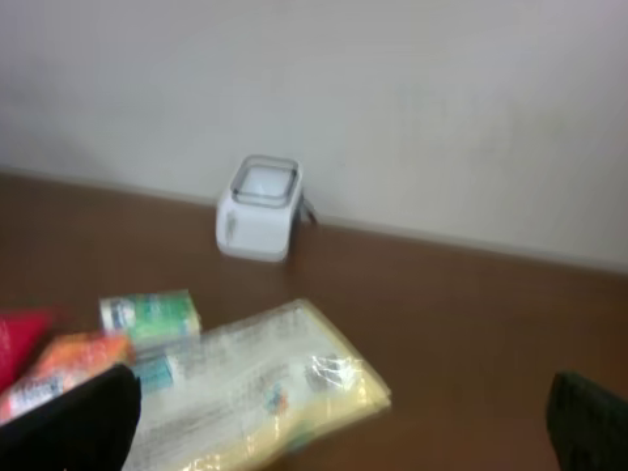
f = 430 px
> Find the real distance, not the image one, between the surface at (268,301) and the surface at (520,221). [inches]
15 inches
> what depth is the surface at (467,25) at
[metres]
0.50 metres
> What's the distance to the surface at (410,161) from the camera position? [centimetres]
59 centimetres
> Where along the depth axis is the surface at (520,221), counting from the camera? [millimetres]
587 millimetres
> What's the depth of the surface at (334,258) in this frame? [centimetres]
55 centimetres
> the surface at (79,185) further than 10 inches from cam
yes
